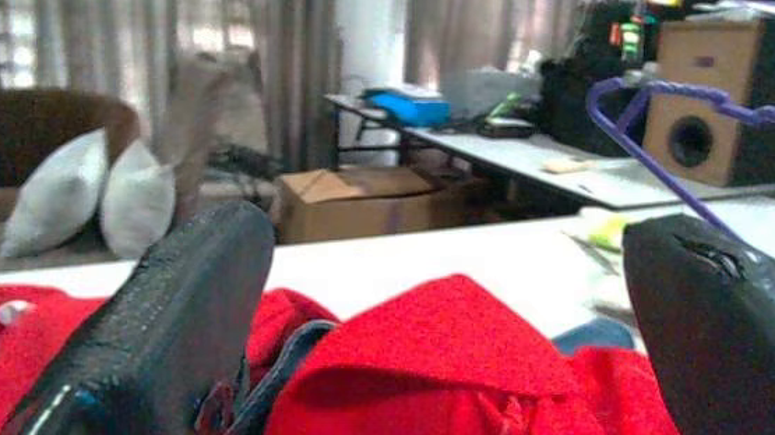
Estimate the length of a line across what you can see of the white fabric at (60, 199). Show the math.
Real span ≈ 15.3 cm
Opposite edges: (31, 174), (86, 222)
Span in pixels = sqrt((86 - 31)^2 + (222 - 174)^2) = 73 px
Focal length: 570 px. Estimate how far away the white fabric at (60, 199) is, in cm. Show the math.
Distance from the camera = focal length * real span / span in pixels = 570 * 15.3 / 73 = 119.5 cm
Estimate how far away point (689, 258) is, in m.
0.079
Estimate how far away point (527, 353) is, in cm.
23.9
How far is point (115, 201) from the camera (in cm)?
127.8
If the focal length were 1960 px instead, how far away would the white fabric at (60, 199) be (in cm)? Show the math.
Distance from the camera = focal length * real span / span in pixels = 1960 * 15.3 / 73 = 410.8 cm
